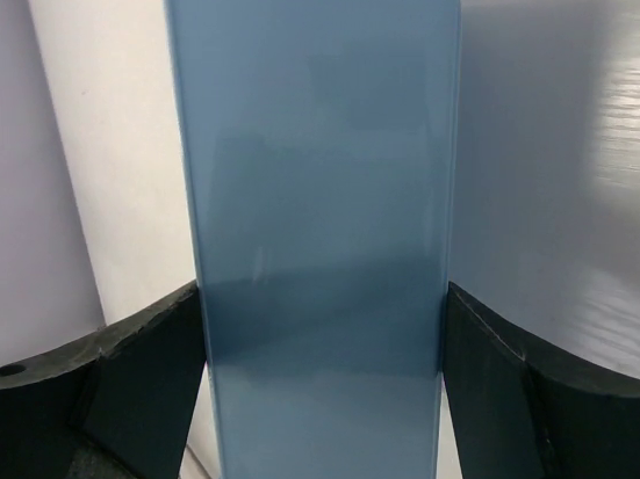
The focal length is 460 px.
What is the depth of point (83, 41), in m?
0.514
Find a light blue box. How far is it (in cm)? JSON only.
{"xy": [317, 66], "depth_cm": 11.1}
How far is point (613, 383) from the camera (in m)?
0.067
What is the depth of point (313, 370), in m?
0.135
